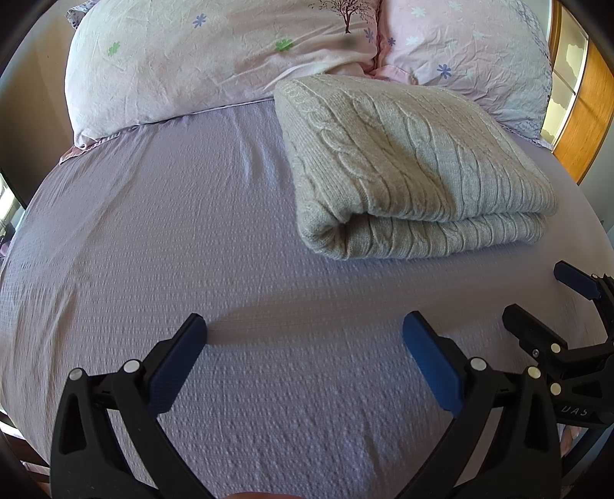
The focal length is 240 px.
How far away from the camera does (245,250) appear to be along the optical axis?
5.46 inches

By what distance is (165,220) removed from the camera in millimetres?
154

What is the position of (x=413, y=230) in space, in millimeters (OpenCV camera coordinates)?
(62, -12, 125)

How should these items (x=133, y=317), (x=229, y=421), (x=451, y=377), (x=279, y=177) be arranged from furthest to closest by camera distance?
(x=279, y=177)
(x=133, y=317)
(x=229, y=421)
(x=451, y=377)

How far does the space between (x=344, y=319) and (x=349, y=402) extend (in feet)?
0.141

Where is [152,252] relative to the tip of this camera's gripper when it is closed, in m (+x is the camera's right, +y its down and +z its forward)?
(-0.106, -0.035, 0.008)

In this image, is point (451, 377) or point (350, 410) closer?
point (451, 377)

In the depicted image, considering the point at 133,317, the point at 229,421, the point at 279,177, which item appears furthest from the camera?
the point at 279,177

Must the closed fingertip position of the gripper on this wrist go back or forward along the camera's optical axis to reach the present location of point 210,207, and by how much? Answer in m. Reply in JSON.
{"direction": "forward", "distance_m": 0.029}

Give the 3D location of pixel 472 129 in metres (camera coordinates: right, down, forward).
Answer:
(0.131, -0.097, 0.132)

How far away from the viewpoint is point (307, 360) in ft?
0.345

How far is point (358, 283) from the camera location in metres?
0.127

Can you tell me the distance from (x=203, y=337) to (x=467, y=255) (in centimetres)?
16.7

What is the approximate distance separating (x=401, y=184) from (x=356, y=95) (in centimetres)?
6.6

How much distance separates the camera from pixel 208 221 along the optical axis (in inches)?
5.99

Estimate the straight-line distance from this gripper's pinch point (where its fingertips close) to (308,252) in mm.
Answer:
36

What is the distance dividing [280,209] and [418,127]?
0.339 ft

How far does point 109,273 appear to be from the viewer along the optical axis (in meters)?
0.129

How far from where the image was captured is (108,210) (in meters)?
0.164

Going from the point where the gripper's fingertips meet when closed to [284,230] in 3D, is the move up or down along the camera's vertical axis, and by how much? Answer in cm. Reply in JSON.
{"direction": "up", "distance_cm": 4.8}

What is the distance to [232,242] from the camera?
14.2 centimetres

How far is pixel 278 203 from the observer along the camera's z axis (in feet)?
0.522

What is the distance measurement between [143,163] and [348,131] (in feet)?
0.725

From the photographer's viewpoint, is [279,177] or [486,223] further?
[279,177]

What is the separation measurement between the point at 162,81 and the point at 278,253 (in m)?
0.282

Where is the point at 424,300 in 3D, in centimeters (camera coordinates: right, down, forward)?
(6.6, 2.7, 11.9)

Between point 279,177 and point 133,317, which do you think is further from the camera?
point 279,177
